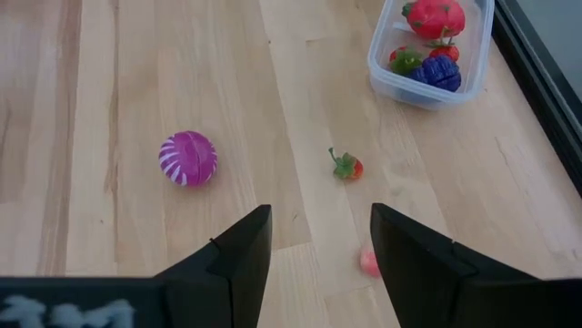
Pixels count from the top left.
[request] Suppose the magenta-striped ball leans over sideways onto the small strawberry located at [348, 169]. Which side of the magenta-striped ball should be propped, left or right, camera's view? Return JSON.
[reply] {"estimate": "right"}
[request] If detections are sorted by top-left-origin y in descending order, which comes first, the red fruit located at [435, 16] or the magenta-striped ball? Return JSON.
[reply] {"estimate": "the magenta-striped ball"}
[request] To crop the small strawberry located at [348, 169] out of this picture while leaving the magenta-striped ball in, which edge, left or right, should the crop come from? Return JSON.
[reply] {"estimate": "right"}
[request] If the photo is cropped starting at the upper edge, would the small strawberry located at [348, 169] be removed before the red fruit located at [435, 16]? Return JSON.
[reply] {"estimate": "no"}
